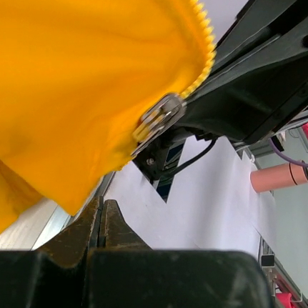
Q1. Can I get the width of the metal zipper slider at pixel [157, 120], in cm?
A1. approximately 1.2 cm

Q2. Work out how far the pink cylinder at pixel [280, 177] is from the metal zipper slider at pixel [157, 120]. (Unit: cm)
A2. approximately 76.2 cm

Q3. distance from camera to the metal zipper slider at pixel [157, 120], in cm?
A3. approximately 12.7 cm

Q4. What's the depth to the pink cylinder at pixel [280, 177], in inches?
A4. approximately 29.7 in

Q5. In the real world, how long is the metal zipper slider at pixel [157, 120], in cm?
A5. approximately 2.9 cm

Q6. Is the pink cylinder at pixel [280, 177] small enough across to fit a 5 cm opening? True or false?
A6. false

